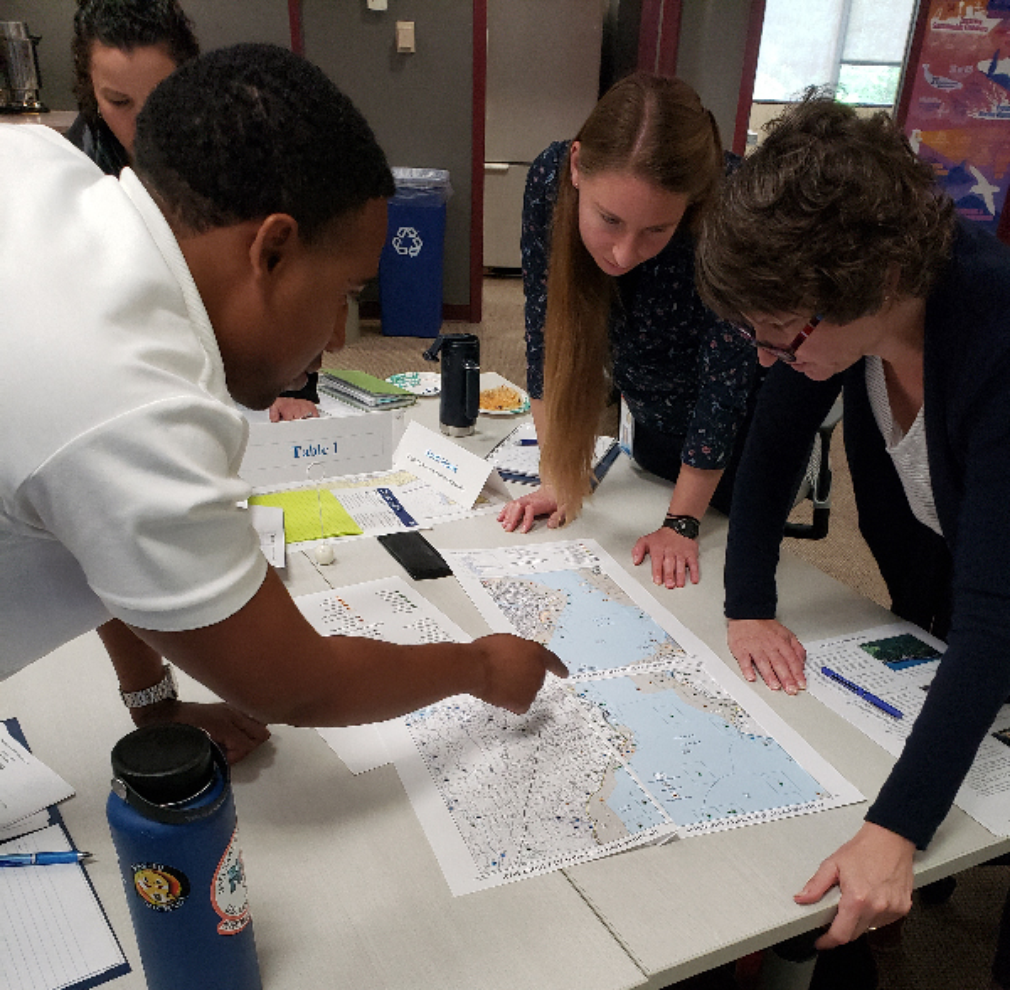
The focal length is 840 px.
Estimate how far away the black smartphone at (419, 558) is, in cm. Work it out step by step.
Edge pixels: (377, 538), (451, 574)
Physical size across the line of sight: about 12.0 cm
Size in the image = sqrt((451 - 377)^2 + (574 - 538)^2) = 82 px
Depth = focal length * physical size / size in the image = 840 * 12.0 / 82 = 122.9 cm
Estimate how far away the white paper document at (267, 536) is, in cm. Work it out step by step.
Edge pixels: (272, 506), (275, 568)
Physical size across the line of sight: about 9.1 cm
Size in the image = sqrt((275 - 272)^2 + (568 - 506)^2) = 62 px
Depth = focal length * physical size / size in the image = 840 * 9.1 / 62 = 123.3 cm
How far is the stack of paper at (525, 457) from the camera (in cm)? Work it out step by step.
Edge pixels: (493, 448), (610, 467)
Physical size across the line of sight: about 22.6 cm
Size in the image = sqrt((610 - 493)^2 + (467 - 448)^2) = 119 px
Depth = focal length * physical size / size in the image = 840 * 22.6 / 119 = 159.5 cm
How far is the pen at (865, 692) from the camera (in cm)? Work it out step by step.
Edge pixels: (820, 668), (902, 717)
Physical size across the line of sight: about 11.1 cm
Size in the image = sqrt((902 - 820)^2 + (717 - 668)^2) = 96 px
Depth = focal length * physical size / size in the image = 840 * 11.1 / 96 = 97.1 cm
